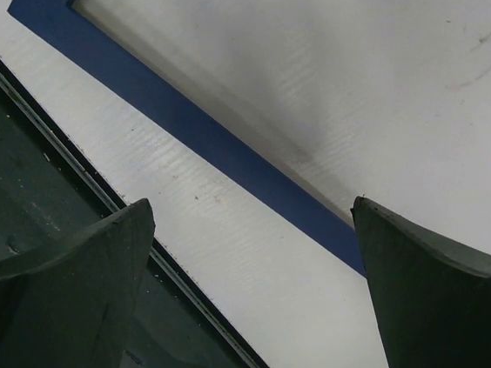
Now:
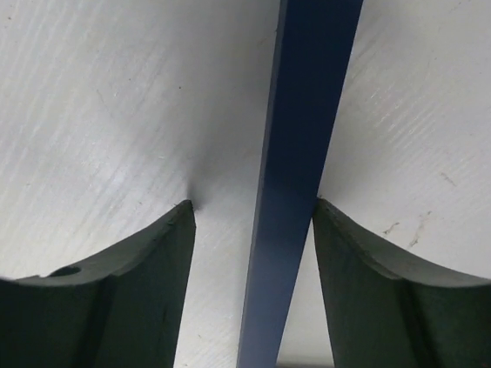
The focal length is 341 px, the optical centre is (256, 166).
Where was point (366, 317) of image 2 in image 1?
on the gripper
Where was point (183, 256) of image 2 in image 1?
on the gripper
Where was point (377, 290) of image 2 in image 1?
on the gripper
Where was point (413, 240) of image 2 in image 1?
out of view
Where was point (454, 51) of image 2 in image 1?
out of view
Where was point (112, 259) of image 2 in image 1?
on the gripper
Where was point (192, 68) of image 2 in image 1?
out of view
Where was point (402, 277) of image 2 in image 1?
on the gripper
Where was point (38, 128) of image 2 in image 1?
out of view
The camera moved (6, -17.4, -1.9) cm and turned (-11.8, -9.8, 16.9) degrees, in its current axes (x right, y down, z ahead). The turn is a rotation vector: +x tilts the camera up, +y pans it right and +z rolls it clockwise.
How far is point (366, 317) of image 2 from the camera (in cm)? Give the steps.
Match in image 1: it moves with the camera, so can't triangulate
Estimated depth ≈ 6.9 cm
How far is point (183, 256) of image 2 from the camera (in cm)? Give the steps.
Match in image 1: it moves with the camera, so can't triangulate
Estimated depth ≈ 11.4 cm
